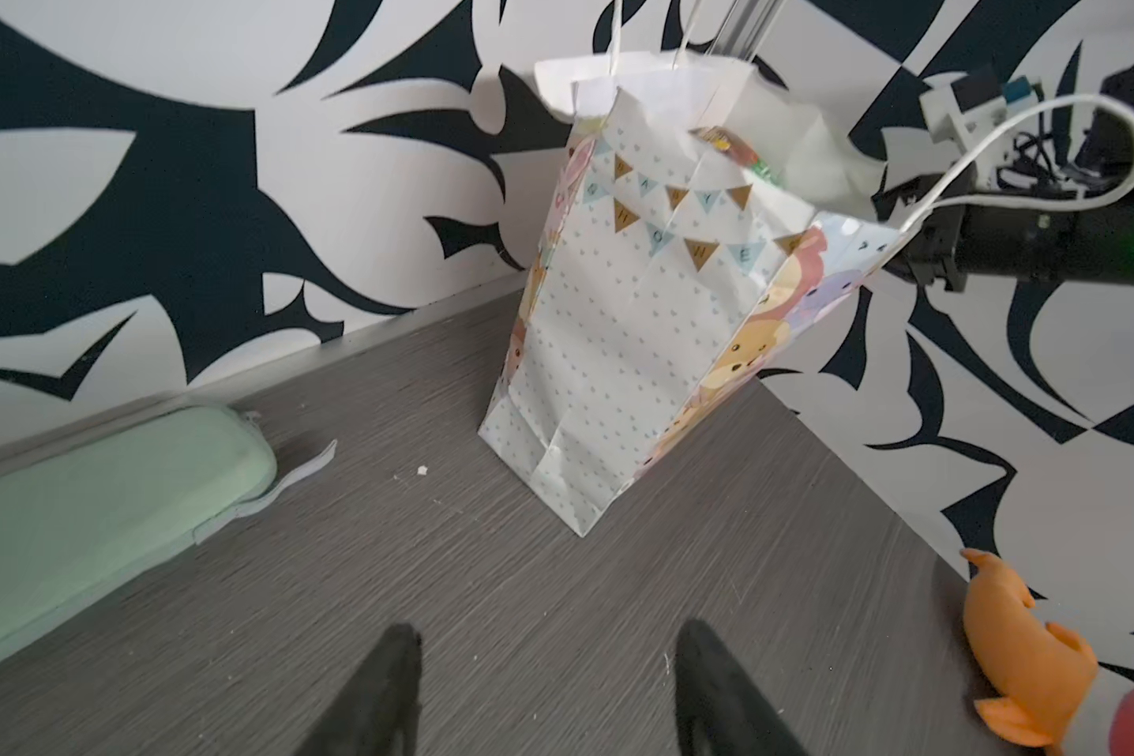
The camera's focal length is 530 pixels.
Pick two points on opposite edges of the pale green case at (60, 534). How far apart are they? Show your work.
True size ≈ 7.2 cm
Opposite edges: (28, 466), (93, 602)
Size in pixels = √((93 − 28)² + (602 − 466)²) = 151 px
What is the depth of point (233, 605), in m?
0.293
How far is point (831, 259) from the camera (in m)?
0.253
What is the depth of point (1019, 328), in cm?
49.3
